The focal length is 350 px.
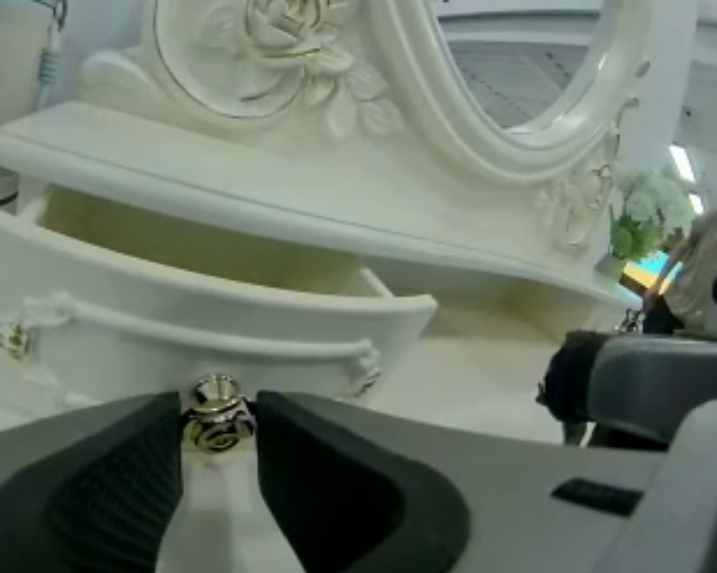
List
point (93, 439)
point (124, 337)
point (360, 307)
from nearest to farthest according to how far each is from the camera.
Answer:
point (93, 439) < point (124, 337) < point (360, 307)

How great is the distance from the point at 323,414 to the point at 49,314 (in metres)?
0.084

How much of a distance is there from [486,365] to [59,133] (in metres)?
0.340

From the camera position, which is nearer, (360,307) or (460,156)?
(360,307)

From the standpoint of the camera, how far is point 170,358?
97 millimetres

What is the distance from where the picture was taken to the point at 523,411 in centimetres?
28.3

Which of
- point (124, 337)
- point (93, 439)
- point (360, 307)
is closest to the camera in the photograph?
point (93, 439)

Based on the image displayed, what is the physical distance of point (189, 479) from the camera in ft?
0.418

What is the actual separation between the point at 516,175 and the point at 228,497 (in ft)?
1.280

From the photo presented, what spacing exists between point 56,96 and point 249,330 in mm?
204

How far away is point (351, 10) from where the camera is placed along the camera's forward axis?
0.697 feet

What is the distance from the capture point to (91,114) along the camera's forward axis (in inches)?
5.20

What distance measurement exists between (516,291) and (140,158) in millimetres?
489

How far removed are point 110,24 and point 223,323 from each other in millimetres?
248

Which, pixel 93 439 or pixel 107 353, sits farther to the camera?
pixel 107 353

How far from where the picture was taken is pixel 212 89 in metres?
0.192

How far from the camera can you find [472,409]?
25.4 centimetres

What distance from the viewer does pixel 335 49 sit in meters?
0.223

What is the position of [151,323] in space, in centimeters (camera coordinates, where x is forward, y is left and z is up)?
(9.0, 5.8, -1.3)

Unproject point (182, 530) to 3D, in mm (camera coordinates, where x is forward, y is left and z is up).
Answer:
(102, 52, -87)

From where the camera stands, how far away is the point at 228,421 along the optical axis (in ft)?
0.337

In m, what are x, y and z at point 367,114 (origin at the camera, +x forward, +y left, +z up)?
(0.268, -0.014, 0.135)
